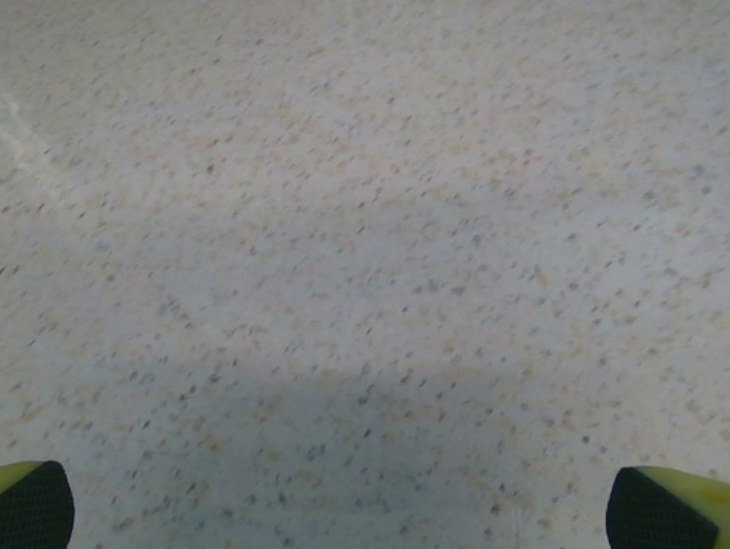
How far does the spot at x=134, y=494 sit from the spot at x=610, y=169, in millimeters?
223
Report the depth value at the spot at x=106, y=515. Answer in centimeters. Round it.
17
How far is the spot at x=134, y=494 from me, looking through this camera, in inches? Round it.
7
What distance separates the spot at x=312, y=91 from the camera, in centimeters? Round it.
29
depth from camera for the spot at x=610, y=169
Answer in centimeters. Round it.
24
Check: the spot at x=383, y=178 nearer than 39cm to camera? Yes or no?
yes
